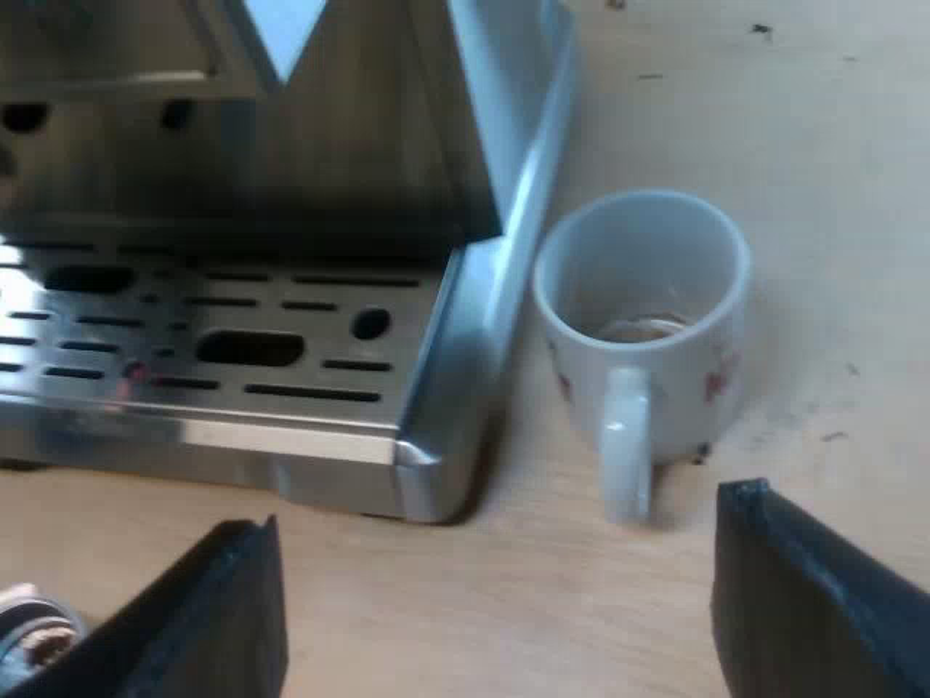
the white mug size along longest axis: 11.9cm
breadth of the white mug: 7.6cm
